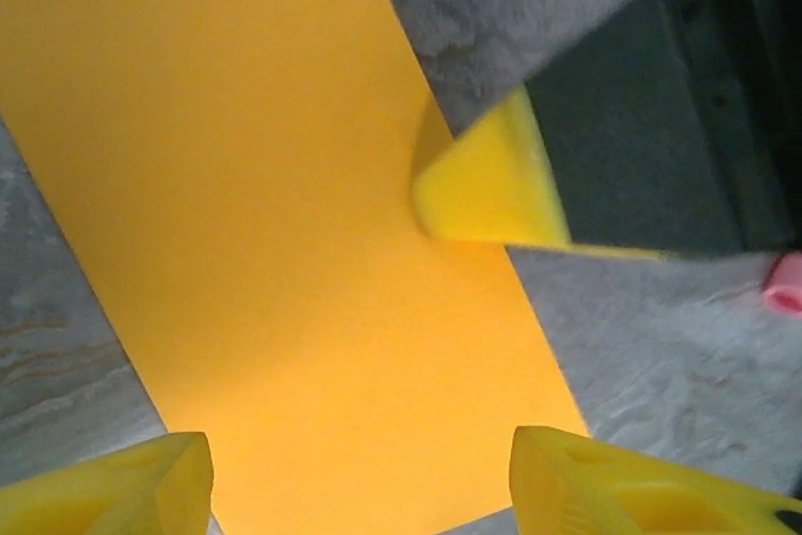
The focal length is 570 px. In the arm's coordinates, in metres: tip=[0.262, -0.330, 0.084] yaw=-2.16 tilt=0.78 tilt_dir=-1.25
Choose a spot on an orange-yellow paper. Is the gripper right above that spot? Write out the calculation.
Orange-yellow paper: at (201, 72)
Spot straight below the gripper: (228, 412)
Offset right in the picture: about -0.011 m
Offset up in the picture: about 0.092 m
Picture right, in the arm's axes = (cos(yaw), sin(yaw)) = (cos(-2.16), sin(-2.16)) = (-0.556, -0.831)
Picture up, in the arm's axes = (-sin(yaw), cos(yaw)) = (0.831, -0.556)
Move = offset right * picture right + offset up * picture up = -0.011 * (-0.556, -0.831) + 0.092 * (0.831, -0.556) = (0.083, -0.042) m
Target = tip + move = (0.262, -0.330) + (0.083, -0.042) = (0.345, -0.372) m
Length of the move = sqrt(0.083^2 + (-0.042)^2) = 0.093 m
Lined up (within 0.02 m)? 0.093 >= 0.02, so no
